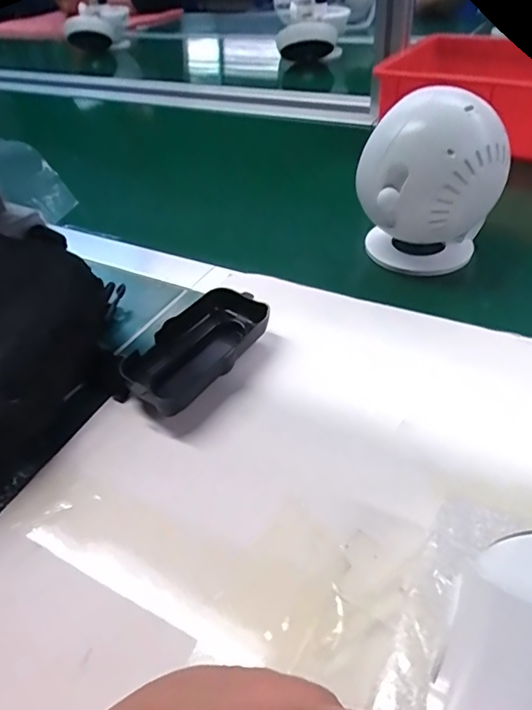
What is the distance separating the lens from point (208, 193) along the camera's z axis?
4.381ft

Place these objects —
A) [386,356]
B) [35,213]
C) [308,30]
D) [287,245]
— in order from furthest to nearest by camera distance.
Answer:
[287,245] > [308,30] > [35,213] > [386,356]

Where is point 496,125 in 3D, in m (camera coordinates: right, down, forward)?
(0.167, -0.166, 0.365)

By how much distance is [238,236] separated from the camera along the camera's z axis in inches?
58.07

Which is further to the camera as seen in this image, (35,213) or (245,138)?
(245,138)

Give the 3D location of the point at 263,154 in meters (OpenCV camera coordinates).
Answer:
(-0.006, -0.482, 1.213)

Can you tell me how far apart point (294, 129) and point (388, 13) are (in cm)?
52.2

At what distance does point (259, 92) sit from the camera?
1.036 metres

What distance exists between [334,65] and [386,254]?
71.4cm

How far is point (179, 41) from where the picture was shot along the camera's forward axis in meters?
1.428

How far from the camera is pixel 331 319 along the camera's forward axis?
38.6cm

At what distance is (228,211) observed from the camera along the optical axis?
1.382 m

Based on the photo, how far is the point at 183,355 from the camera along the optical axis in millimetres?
356

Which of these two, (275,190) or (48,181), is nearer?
(48,181)

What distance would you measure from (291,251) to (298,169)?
31.0 cm

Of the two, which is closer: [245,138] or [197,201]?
[245,138]

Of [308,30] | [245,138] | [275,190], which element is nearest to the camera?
[308,30]

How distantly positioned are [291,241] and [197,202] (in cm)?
31.1

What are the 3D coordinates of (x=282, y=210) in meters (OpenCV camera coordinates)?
(0.046, -0.406, 1.414)

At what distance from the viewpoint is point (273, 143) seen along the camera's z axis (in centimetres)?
116.5

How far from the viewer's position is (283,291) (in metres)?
0.415

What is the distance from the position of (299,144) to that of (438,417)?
1036 millimetres

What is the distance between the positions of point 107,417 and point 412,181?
0.268m
